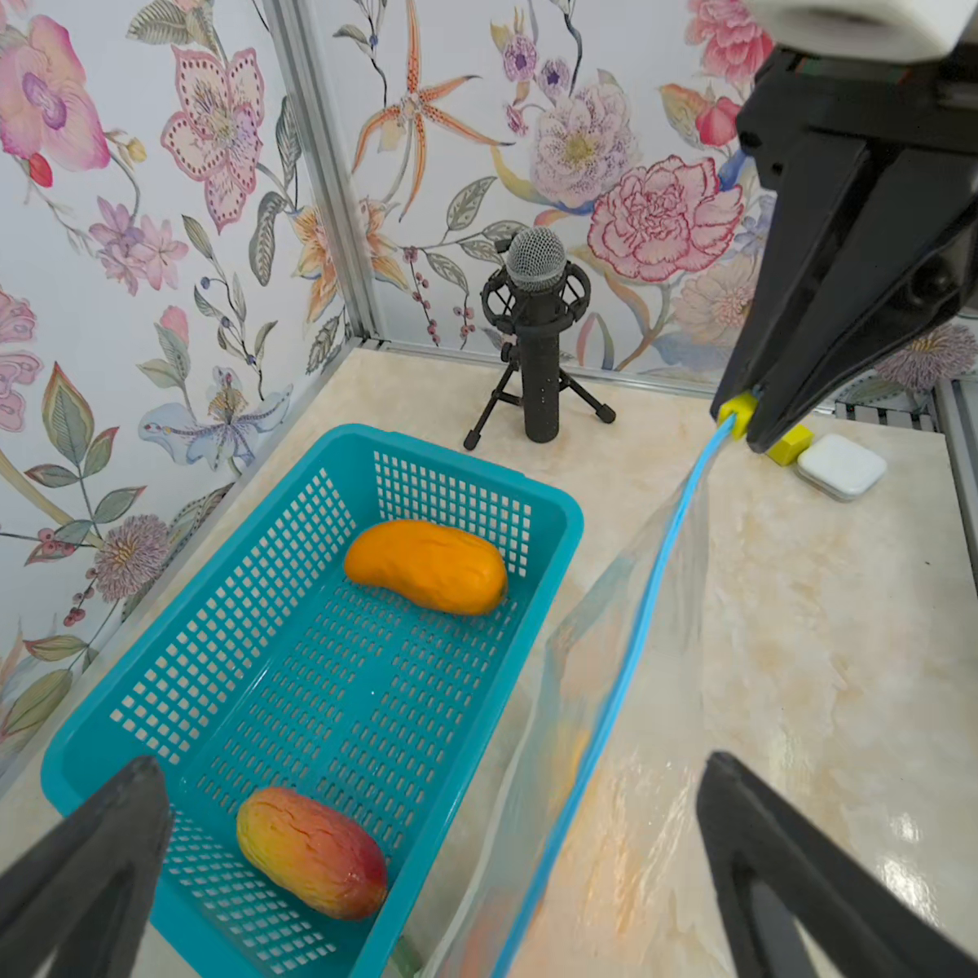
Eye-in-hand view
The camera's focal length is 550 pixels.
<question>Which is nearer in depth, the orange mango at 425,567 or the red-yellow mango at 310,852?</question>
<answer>the red-yellow mango</answer>
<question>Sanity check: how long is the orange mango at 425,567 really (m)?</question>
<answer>0.146 m</answer>
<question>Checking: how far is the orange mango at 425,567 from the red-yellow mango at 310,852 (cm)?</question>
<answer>20.3 cm</answer>
